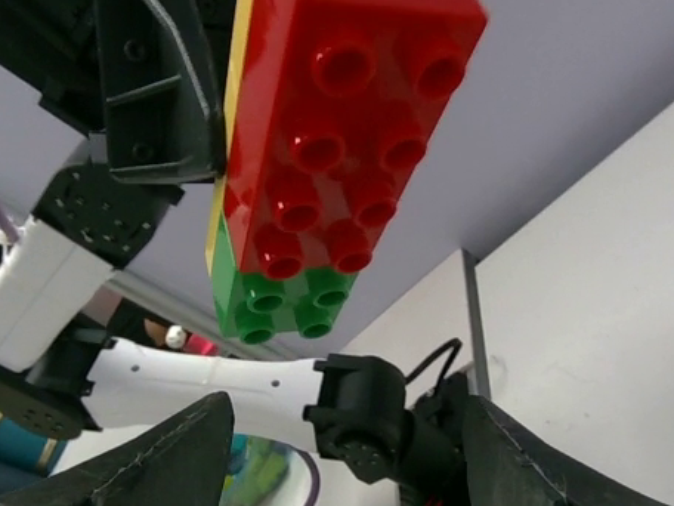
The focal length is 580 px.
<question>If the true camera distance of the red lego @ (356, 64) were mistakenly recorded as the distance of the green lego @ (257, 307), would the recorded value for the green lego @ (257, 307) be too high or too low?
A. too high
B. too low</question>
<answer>B. too low</answer>
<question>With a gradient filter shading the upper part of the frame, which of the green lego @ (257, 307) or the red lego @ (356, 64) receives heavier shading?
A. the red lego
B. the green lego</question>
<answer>A. the red lego</answer>
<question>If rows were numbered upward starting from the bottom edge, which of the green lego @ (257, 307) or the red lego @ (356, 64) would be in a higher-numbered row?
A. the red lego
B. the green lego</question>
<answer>A. the red lego</answer>
